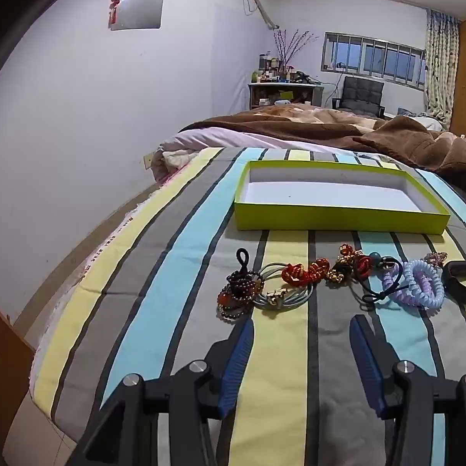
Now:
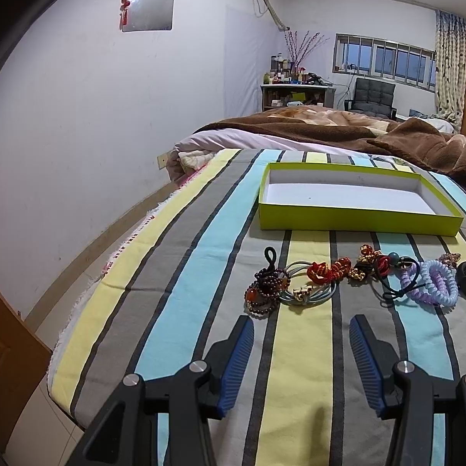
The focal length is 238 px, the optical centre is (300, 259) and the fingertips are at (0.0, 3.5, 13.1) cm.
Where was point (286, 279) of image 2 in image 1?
[260, 282]
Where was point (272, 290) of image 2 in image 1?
[244, 293]
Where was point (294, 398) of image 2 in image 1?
[268, 408]
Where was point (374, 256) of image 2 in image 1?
[354, 256]
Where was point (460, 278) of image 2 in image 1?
[446, 278]
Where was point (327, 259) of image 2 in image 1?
[304, 261]
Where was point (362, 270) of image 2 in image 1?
[340, 271]
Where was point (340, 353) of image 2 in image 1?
[316, 361]
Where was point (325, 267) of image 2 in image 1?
[301, 269]
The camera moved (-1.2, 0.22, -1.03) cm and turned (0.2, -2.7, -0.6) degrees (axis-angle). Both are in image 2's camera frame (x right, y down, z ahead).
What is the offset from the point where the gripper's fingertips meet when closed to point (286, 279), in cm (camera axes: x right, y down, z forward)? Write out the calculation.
Same point in image 1: (260, 282)
Lens distortion: small
Corrected for the turn = (260, 282) rotated by (-0.2, 2.7, 0.6) degrees = (271, 282)
Parallax in x = 271 - 286 = -15 px
Pixels from centre = 271 - 300 = -29 px
Depth = (focal length · move right - pixels from centre · move ahead) / parallax = (238 · (-1.2) - (-29) · (-1.03)) / (-15) = (-285.6 - 29.87) / (-15) = -315.47 / (-15) = 21.0 cm
Right of the camera = (x - centre x) · depth / focal length = (286 - 300) · 21.0 / 238 = -1.2 cm
Down from the camera = (y - centre y) · depth / focal length = (279 - 259) · 21.0 / 238 = 1.8 cm
From the fingertips = (right, down, depth) - fingertips = (-1.2, 1.8, 21.0) - (0.0, 3.5, 13.1) = (-1.2, -1.7, 7.9) cm
Between the fingers? no
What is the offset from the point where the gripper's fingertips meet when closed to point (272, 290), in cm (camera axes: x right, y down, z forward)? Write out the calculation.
Same point in image 1: (244, 293)
Lens distortion: small
Corrected for the turn = (244, 293) rotated by (-0.2, 2.7, 0.6) degrees = (255, 293)
Parallax in x = 255 - 272 = -17 px
Pixels from centre = 255 - 300 = -45 px
Depth = (focal length · move right - pixels from centre · move ahead) / parallax = (238 · (-1.2) - (-45) · (-1.03)) / (-17) = (-285.6 - 46.35) / (-17) = -331.95 / (-17) = 19.5 cm
Right of the camera = (x - centre x) · depth / focal length = (272 - 300) · 19.5 / 238 = -2.3 cm
Down from the camera = (y - centre y) · depth / focal length = (290 - 259) · 19.5 / 238 = 2.5 cm
From the fingertips = (right, down, depth) - fingertips = (-2.3, 2.5, 19.5) - (0.0, 3.5, 13.1) = (-2.3, -1.0, 6.4) cm
Between the fingers? no
